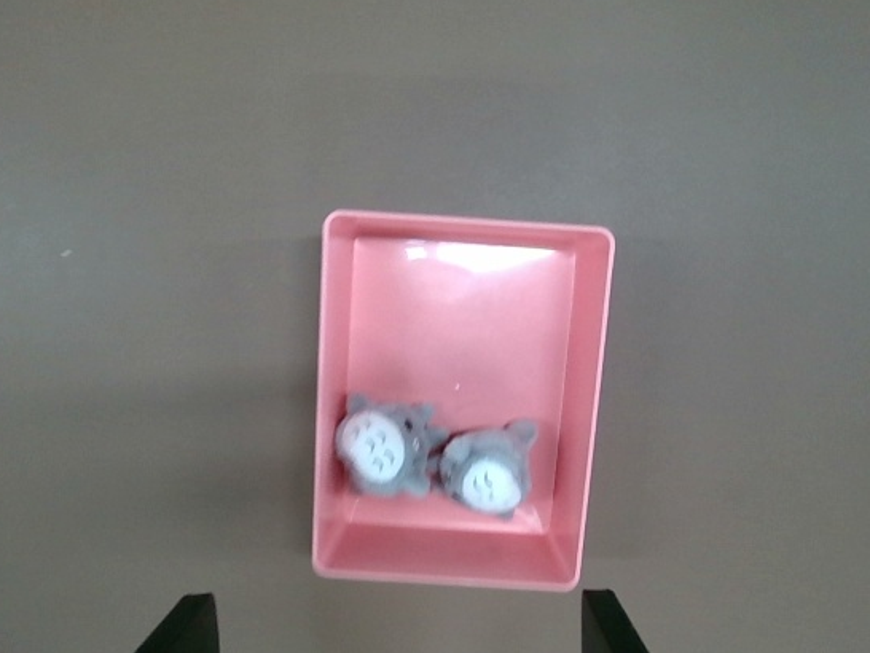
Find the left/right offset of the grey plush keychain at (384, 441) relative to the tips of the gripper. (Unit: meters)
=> Left 0.036 m.
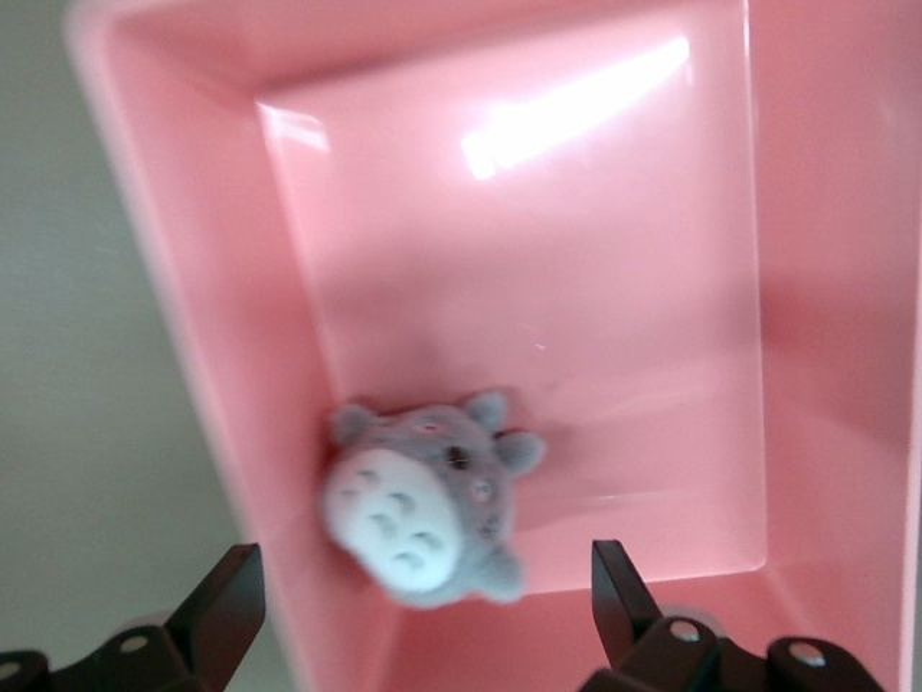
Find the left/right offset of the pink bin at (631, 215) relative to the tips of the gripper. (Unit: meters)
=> Right 0.090 m.
